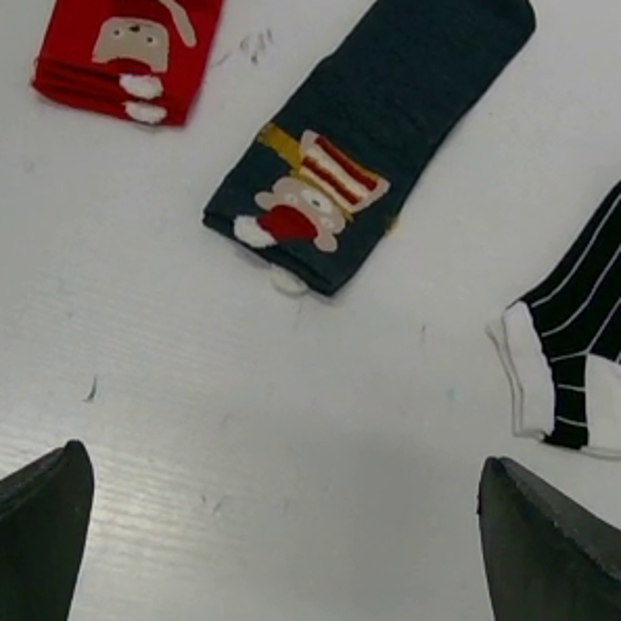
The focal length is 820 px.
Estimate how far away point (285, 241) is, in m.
0.405
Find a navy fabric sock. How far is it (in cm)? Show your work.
Location: (323, 182)
Endpoints: (317, 68), (431, 155)
Size in the image = √((431 - 317)² + (155 - 68)²) = 143 px
Physical size ≈ 7.8 cm
Distance = focal length × physical size / size in the image = 820 × 7.8 / 143 = 44.7 cm
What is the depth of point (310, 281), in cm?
40.5
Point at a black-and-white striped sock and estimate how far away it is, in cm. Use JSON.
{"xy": [592, 339], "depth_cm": 42.6}
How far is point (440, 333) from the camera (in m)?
0.422
